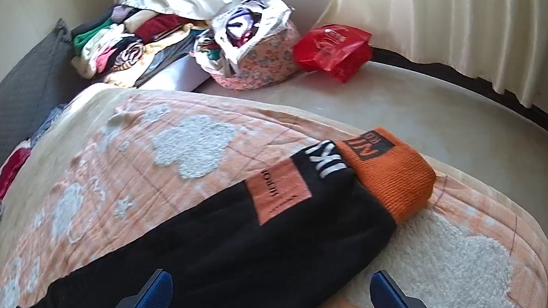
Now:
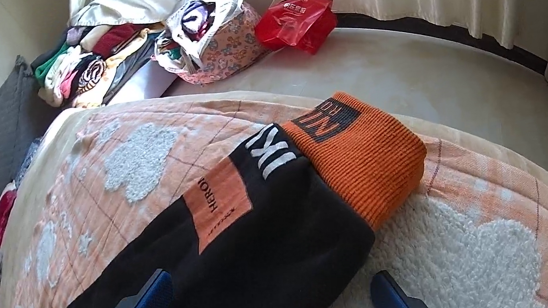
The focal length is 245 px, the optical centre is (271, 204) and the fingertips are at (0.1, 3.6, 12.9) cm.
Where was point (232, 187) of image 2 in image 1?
[292, 180]
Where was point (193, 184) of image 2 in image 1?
[255, 173]
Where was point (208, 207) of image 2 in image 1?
[269, 192]
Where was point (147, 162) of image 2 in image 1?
[204, 148]
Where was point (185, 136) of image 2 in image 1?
[244, 134]
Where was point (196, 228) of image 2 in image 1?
[256, 206]
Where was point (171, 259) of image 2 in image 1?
[228, 229]
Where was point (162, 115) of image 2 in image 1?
[217, 111]
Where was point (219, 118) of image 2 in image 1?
[277, 126]
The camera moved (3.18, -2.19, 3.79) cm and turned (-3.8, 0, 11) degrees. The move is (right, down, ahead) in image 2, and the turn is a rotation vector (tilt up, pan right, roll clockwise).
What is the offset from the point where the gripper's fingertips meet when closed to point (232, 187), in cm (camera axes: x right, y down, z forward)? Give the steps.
Same point in image 1: (292, 180)
Lens distortion: small
Without the rotation = (292, 180) rotated by (3.8, 0, -11) degrees = (286, 160)
Shift in x = 286 - 232 = 54 px
Pixels from centre = 286 - 271 = 15 px
Depth = (focal length · move right - pixels from centre · move ahead) / shift = (245 · 3.18 - 15 · 3.79) / 54 = (779.1 - 56.85) / 54 = 722.25 / 54 = 13.4 cm
Right of the camera = (x - centre x) · depth / focal length = (232 - 271) · 13.4 / 245 = -2.1 cm
Down from the camera = (y - centre y) · depth / focal length = (187 - 204) · 13.4 / 245 = -0.9 cm
From the fingertips = (right, down, depth) - fingertips = (-2.1, -0.9, 13.4) - (0.1, 3.6, 12.9) = (-2.2, -4.5, 0.5) cm
Is that point where the fingertips would close? no
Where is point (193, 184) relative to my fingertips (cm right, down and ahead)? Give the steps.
Same point in image 1: (255, 173)
Lens distortion: small
Without the rotation = (255, 173) rotated by (3.8, 0, -11) degrees = (248, 160)
Shift in x = 248 - 193 = 55 px
Pixels from centre = 248 - 271 = -23 px
Depth = (focal length · move right - pixels from centre · move ahead) / shift = (245 · 3.18 - (-23) · 3.79) / 55 = (779.1 - (-87.17)) / 55 = 866.27 / 55 = 15.8 cm
Right of the camera ≈ -5.2 cm
Down from the camera ≈ -1.4 cm
From the fingertips = (right, down, depth) - fingertips = (-5.2, -1.4, 15.8) - (0.1, 3.6, 12.9) = (-5.3, -5.0, 2.9) cm
Is that point where the fingertips would close? no
